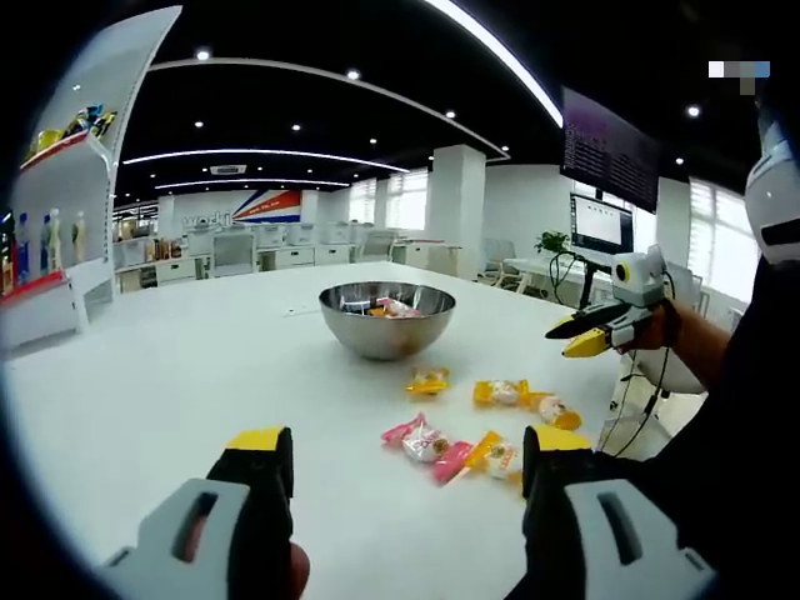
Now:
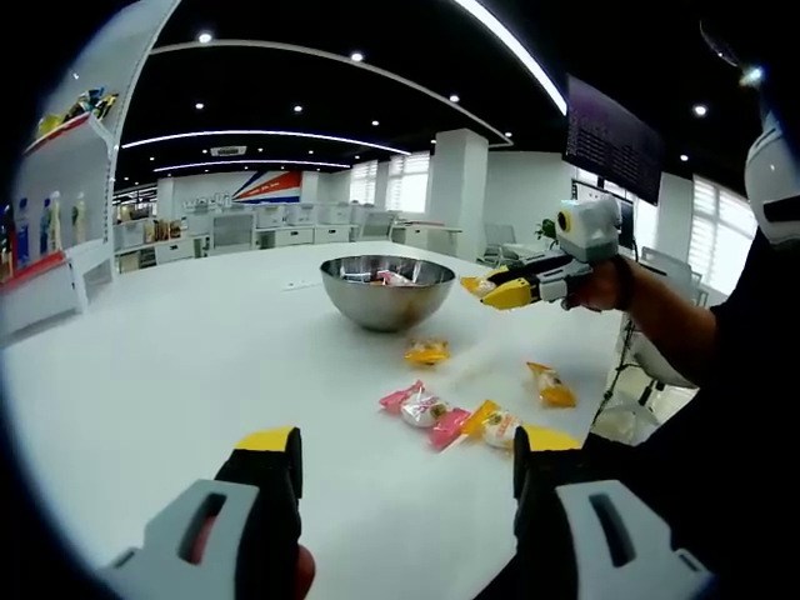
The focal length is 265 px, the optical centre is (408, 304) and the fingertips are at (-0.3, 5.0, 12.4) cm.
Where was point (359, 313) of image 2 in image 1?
[358, 344]
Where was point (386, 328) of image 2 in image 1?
[386, 357]
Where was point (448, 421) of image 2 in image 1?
[450, 455]
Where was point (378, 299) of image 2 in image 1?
[377, 330]
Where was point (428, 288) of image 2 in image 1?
[428, 318]
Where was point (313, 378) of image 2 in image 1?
[313, 410]
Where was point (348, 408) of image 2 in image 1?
[349, 440]
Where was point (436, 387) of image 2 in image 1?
[438, 419]
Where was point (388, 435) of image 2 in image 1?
[389, 469]
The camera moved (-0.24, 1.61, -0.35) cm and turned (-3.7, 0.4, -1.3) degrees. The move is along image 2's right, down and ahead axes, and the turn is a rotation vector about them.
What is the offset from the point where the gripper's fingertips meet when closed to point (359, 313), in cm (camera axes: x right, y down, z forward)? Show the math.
In image 1: (358, 344)
Lens distortion: small
Without the rotation = (358, 344) rotated by (3.7, -0.4, 1.3) degrees = (356, 326)
Shift in y = 326 - 313 = 13 px
Pixels from centre = 326 - 304 = 22 px
Depth = (focal length * move down - pixels from centre * move ahead) / shift = (265 * 1.61 - 22 * (-0.35)) / 13 = (426.65 - (-7.7)) / 13 = 434.35 / 13 = 33.4 cm
Right of the camera = (x - centre x) * depth / focal length = (359 - 408) * 33.4 / 265 = -6.2 cm
Down from the camera = (y - centre y) * depth / focal length = (313 - 304) * 33.4 / 265 = 1.1 cm
Offset = (right, down, depth) - fingertips = (-6.2, 1.1, 33.4) - (-0.3, 5.0, 12.4) = (-5.9, -3.9, 21.0) cm
Would the fingertips close on that exact spot? no
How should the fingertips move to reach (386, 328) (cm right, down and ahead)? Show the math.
In image 1: (386, 357)
Lens distortion: too large to triangulate
Depth ≈ 35.5 cm
Right of the camera = (x - centre x) * depth / focal length = (386 - 408) * 35.5 / 265 = -2.9 cm
Down from the camera = (y - centre y) * depth / focal length = (328 - 304) * 35.5 / 265 = 3.2 cm
Offset = (right, down, depth) - fingertips = (-2.9, 3.2, 35.5) - (-0.3, 5.0, 12.4) = (-2.6, -1.8, 23.1) cm
Would the fingertips close on that exact spot? no
